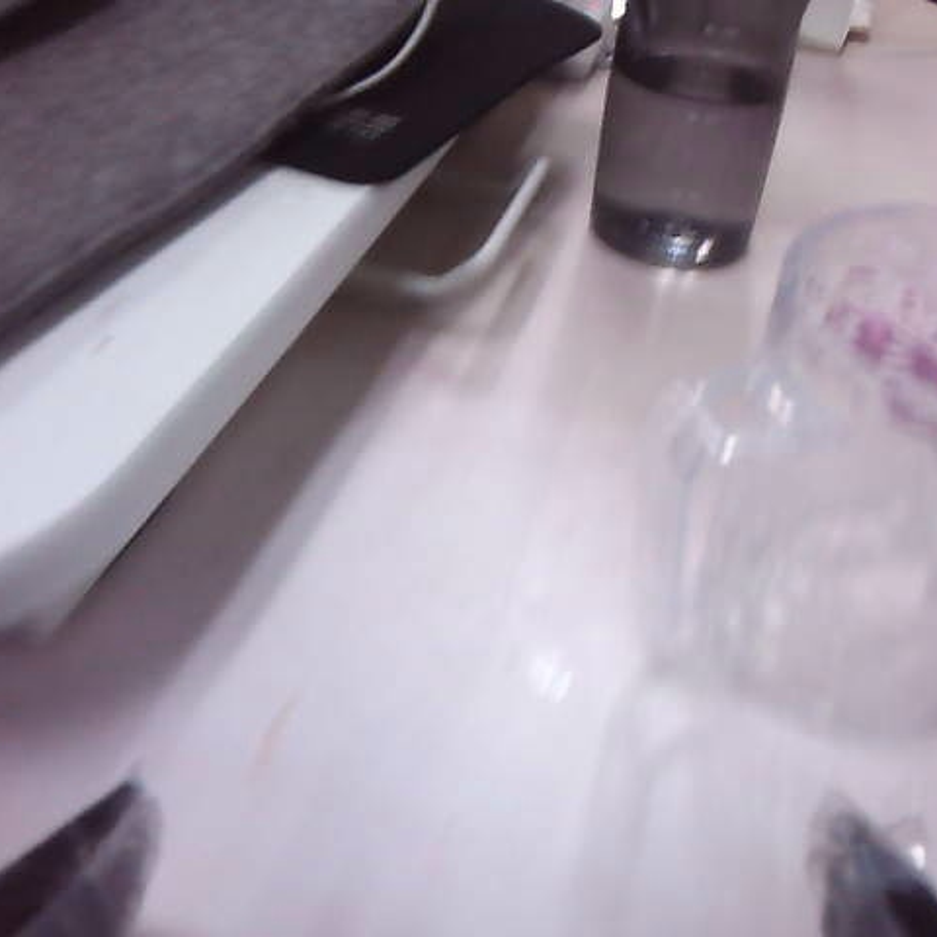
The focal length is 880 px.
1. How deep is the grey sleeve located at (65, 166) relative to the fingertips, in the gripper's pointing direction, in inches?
~7.3 in
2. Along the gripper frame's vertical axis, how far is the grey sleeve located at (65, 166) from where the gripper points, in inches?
up: 1.4 in
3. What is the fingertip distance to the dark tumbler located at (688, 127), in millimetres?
~313 mm
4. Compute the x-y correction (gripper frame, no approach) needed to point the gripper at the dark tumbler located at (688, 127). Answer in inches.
right: 2.1 in, then up: 1.1 in
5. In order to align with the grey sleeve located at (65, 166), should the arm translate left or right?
left
